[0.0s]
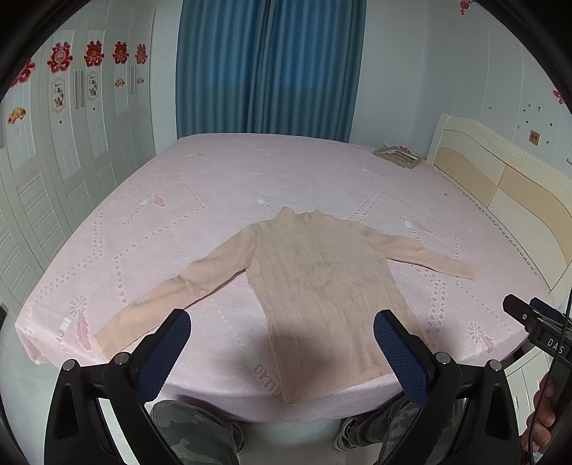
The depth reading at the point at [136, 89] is 1.42 m.
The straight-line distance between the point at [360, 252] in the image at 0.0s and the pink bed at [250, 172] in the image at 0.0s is 0.62 m.
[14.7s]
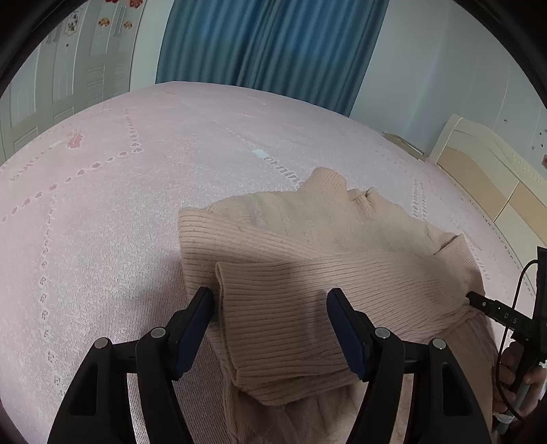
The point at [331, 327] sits 0.11 m from the camera.
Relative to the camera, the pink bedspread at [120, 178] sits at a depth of 0.20 m.
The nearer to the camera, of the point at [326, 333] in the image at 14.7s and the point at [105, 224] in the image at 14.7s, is the point at [326, 333] in the image at 14.7s.
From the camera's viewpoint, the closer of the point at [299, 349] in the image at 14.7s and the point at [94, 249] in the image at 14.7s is the point at [299, 349] in the image at 14.7s.
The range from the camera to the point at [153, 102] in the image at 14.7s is 0.49 m.
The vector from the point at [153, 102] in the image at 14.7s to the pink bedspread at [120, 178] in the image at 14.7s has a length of 0.49 m.
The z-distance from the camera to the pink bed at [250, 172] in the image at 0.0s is 0.95 m.
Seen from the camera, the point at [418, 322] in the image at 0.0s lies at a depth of 0.41 m.
